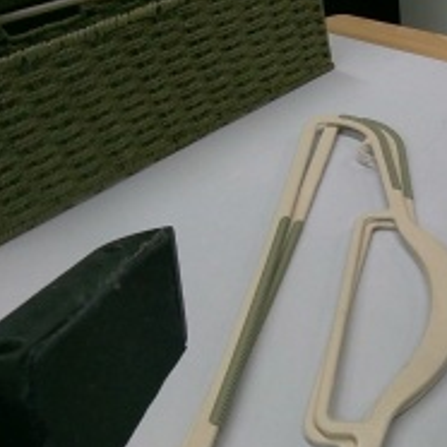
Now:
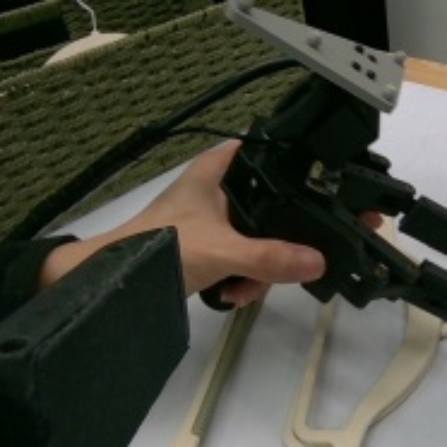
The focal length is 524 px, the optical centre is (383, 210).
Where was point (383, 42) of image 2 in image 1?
[396, 16]
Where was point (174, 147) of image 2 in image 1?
[186, 125]
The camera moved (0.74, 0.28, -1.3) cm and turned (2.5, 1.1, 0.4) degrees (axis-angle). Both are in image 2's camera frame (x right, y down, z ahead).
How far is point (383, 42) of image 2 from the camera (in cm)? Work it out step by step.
Same point in image 1: (396, 16)
Lens distortion: small
Without the rotation = (396, 16) rotated by (-2.5, -1.1, -0.4) degrees = (385, 42)
Shift in x = 385 - 383 = 2 px, too small to triangulate
Depth: about 184.7 cm
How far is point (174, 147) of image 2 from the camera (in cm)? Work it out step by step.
Same point in image 1: (186, 125)
Lens distortion: small
Without the rotation = (186, 125) rotated by (-2.5, -1.1, -0.4) degrees = (175, 149)
Shift in y = 149 - 147 = 2 px, too small to triangulate
Depth: about 46.9 cm
